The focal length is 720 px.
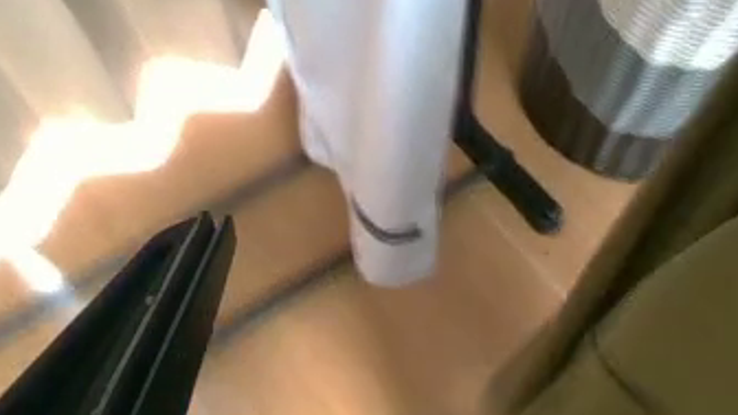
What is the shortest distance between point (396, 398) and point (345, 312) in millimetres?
128

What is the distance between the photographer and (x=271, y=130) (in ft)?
3.430

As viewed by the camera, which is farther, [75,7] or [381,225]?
[75,7]

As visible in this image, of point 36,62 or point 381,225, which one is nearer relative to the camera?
point 381,225

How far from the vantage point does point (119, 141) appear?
1.038 meters

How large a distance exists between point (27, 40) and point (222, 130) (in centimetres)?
25.4

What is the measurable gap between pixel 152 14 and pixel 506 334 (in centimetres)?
61.7

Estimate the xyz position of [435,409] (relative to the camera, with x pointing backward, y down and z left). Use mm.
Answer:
(-850, 243, -81)

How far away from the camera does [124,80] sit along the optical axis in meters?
1.031

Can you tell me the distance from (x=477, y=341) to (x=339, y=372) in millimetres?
176

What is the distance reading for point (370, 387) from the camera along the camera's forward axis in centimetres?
86.7

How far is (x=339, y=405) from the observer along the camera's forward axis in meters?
0.858

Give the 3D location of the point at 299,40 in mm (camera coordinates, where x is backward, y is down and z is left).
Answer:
(-658, -145, 58)

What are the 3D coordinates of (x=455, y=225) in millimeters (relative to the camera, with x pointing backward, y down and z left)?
(-977, 25, -120)

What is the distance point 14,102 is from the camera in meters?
0.961

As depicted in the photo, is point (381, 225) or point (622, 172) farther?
point (622, 172)

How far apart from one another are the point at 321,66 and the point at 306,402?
417mm

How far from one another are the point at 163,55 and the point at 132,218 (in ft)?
0.754

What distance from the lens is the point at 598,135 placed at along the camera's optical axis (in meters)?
0.946

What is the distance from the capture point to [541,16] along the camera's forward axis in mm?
961

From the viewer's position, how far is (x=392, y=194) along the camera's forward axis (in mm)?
620
